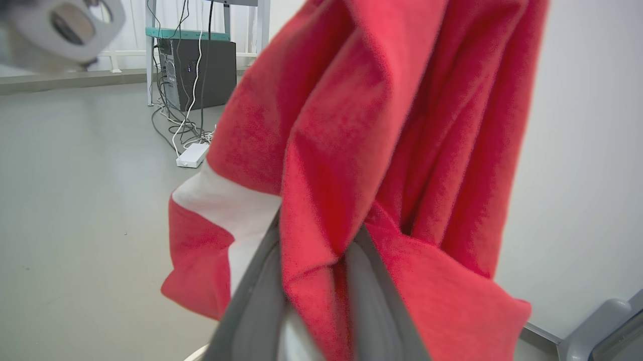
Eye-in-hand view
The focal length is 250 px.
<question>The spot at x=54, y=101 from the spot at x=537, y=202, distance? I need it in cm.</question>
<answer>273 cm</answer>
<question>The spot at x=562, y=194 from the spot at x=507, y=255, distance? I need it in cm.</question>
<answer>18 cm</answer>
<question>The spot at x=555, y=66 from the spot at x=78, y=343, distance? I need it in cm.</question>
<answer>108 cm</answer>
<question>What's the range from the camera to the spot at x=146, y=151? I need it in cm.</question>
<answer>121 cm</answer>
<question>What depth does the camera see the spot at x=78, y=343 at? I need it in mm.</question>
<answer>486 mm</answer>
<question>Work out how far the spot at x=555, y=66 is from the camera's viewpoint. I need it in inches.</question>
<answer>16 in</answer>
